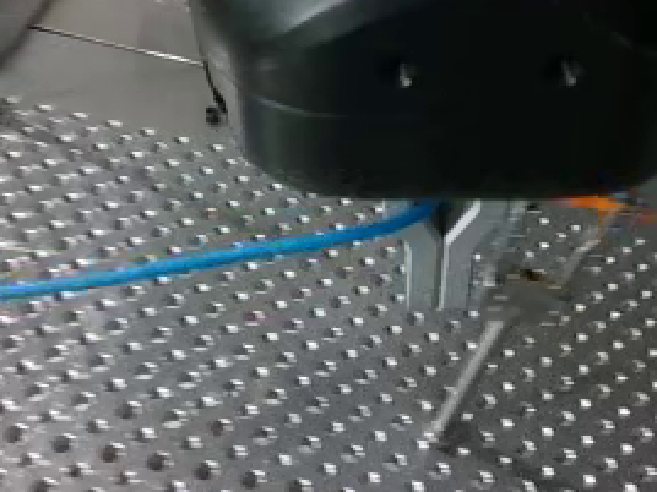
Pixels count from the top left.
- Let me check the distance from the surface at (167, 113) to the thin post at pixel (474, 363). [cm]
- approx. 25.6 centimeters
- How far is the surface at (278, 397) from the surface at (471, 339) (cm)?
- approx. 10.4 centimeters
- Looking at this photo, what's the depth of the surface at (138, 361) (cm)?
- approx. 35.0 centimeters
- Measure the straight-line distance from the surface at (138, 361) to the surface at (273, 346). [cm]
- approx. 6.2 centimeters
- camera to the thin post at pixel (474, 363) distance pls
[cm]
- approx. 29.6 centimeters
